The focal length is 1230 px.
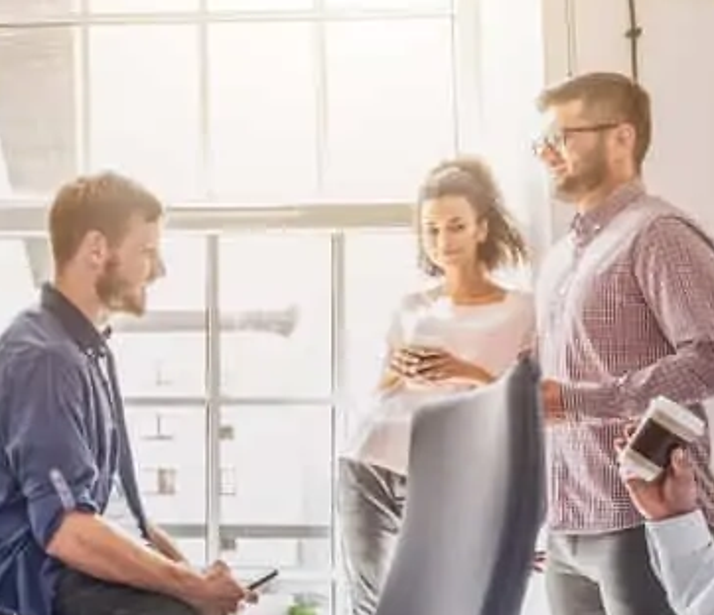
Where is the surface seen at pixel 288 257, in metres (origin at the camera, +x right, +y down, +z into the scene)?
(-0.16, -0.12, 2.93)

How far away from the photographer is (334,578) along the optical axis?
9.24ft

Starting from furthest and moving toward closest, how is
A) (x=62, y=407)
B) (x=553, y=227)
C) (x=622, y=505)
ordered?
(x=553, y=227) > (x=622, y=505) > (x=62, y=407)

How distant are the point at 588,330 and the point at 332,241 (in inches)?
34.1

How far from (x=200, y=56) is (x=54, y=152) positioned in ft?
1.39

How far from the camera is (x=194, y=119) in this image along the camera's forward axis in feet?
9.80

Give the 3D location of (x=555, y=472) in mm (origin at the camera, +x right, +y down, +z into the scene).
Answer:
(359, 301, 2241)

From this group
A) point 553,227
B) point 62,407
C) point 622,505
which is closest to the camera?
point 62,407

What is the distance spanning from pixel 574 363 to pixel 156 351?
105 cm

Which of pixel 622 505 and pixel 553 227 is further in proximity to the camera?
pixel 553 227

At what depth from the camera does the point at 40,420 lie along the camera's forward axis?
1732mm

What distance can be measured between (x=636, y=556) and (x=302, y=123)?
54.8 inches

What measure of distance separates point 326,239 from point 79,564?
1368 millimetres

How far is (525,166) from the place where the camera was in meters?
2.85

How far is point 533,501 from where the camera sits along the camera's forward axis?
0.97 meters

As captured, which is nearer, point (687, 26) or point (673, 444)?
point (673, 444)

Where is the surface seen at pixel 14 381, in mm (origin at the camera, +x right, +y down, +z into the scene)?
(-501, 108, 1763)

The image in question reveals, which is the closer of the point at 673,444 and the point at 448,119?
the point at 673,444

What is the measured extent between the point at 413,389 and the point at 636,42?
91 cm

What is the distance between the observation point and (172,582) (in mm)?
1745

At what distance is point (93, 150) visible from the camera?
2.95m

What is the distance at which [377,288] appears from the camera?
2.93 meters

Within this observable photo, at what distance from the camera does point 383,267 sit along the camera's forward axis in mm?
2943
